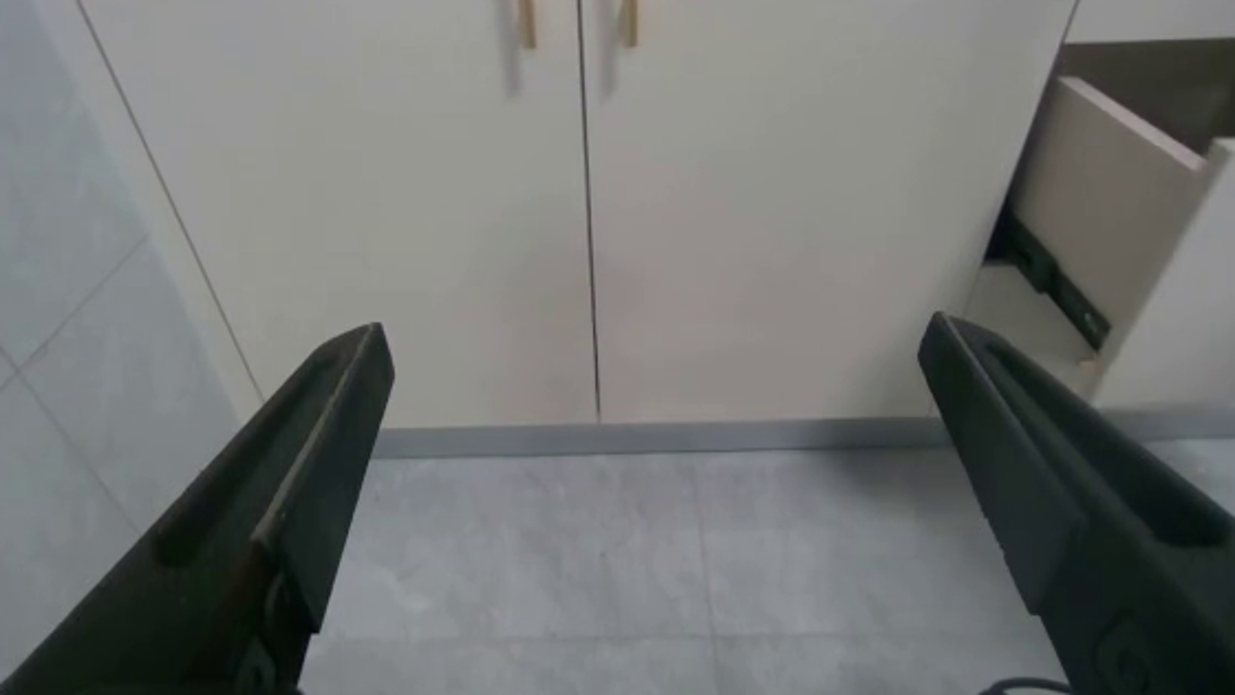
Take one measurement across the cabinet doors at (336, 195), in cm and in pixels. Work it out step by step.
Physical span ≈ 39.0 cm
Edges: (170, 200), (585, 189)
Span in pixels = √((585 − 170)² + (200 − 189)²) = 415 px
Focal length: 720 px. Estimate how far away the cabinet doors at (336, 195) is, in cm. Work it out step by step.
Distance from the camera = focal length × physical span ÷ span in pixels = 720 × 39.0 ÷ 415 = 67.7 cm
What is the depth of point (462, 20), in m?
0.568
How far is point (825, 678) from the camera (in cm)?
74.0
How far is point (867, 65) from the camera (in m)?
0.593
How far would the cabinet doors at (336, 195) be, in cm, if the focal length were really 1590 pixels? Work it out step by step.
Distance from the camera = focal length × physical span ÷ span in pixels = 1590 × 39.0 ÷ 415 = 149.4 cm
